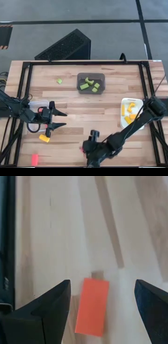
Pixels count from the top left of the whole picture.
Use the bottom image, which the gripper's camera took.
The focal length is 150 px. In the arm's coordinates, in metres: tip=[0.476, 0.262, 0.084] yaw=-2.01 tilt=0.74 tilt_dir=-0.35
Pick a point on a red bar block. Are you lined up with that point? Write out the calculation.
Red bar block: at (92, 306)
Where the gripper would land if it went straight down: (102, 298)
Offset right in the picture ≈ -0.013 m
Offset up in the picture ≈ -0.008 m
Picture right, in the arm's axes = (cos(yaw), sin(yaw)) = (cos(-2.01), sin(-2.01)) = (-0.425, -0.905)
Picture up, in the arm's axes = (-sin(yaw), cos(yaw)) = (0.905, -0.425)
Move = offset right × picture right + offset up × picture up = -0.013 × (-0.425, -0.905) + (-0.008) × (0.905, -0.425) = (-0.002, 0.015) m
Goal = tip + move = (0.476, 0.262) + (-0.002, 0.015) = (0.474, 0.277) m
Length of the move = √((-0.002)² + 0.015²) = 0.015 m
Lined up (within 0.02 m)? 0.015 < 0.02, so yes
